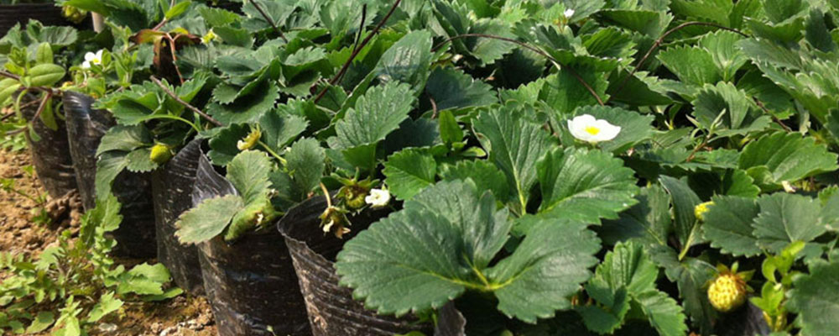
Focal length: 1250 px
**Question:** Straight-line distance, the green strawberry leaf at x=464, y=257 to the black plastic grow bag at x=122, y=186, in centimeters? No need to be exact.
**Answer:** I'd say 47 cm.

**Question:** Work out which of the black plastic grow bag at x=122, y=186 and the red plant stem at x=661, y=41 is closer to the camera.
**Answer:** I'd say the red plant stem.

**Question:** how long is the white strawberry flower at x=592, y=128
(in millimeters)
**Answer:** Around 27 mm long.

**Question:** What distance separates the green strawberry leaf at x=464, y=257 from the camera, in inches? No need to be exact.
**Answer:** 23 in from the camera.

